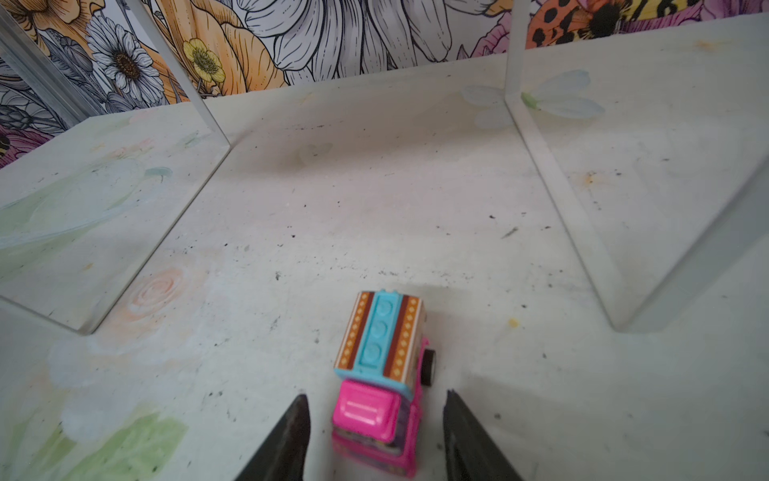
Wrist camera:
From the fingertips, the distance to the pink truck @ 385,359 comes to 2.3 centimeters.
